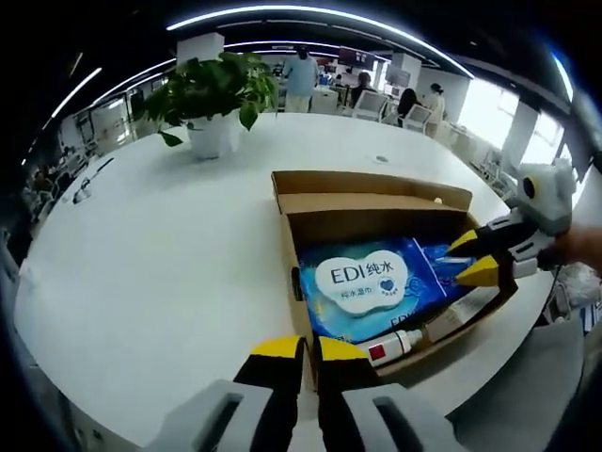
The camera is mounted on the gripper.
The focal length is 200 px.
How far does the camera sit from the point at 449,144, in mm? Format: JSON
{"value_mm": 3202}
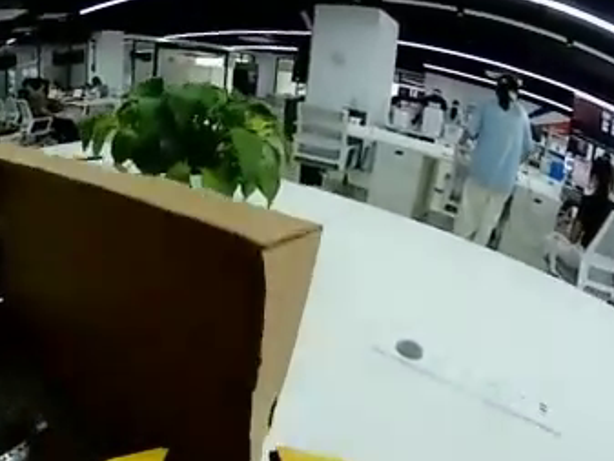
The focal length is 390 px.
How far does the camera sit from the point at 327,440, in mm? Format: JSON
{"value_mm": 321}
